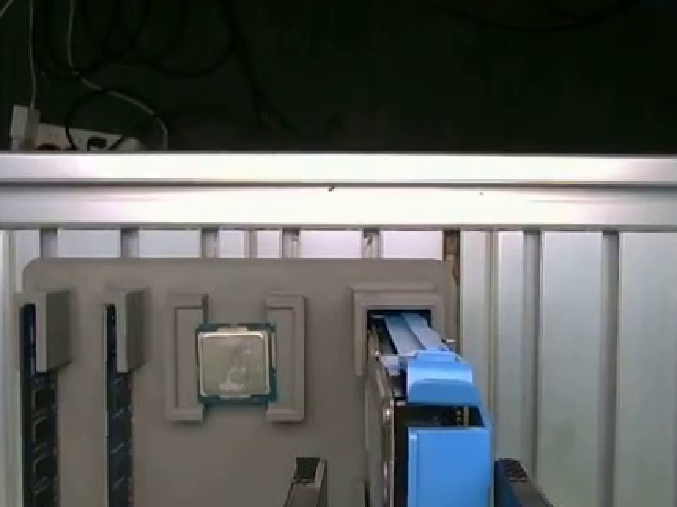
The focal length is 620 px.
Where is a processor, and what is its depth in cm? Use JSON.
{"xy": [236, 364], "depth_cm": 28.8}
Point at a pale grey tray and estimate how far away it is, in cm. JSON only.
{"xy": [315, 290], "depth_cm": 29.9}
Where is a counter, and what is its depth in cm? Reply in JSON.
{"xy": [660, 378], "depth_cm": 31.3}
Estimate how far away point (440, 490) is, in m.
0.151
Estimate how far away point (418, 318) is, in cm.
25.5
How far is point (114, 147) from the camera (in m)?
1.131
